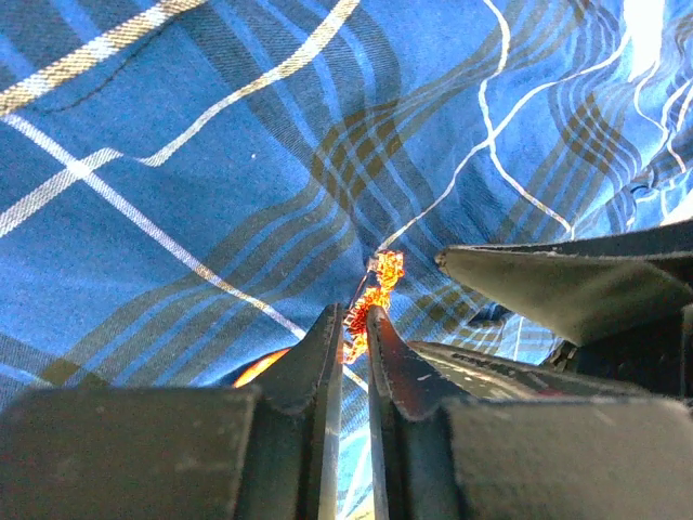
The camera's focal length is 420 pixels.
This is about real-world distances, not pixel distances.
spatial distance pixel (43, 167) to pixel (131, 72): 3.7cm
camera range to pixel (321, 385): 8.1cm
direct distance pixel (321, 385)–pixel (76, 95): 6.8cm
